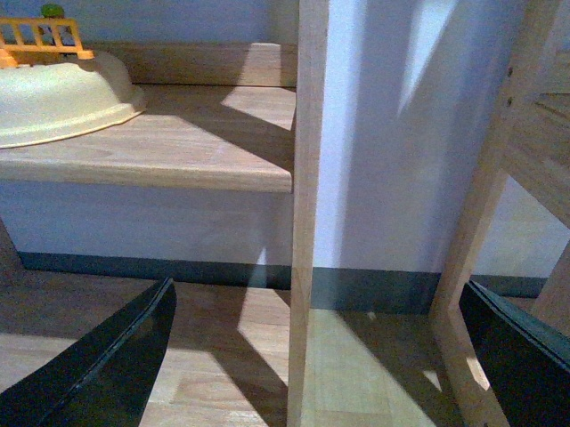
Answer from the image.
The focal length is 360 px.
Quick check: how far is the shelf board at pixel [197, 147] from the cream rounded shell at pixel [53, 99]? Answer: 12.6 cm
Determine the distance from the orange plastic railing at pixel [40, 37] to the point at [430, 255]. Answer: 63.4 cm
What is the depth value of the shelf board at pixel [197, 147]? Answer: 29.7 cm
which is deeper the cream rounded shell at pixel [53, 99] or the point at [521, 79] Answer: The point at [521, 79]
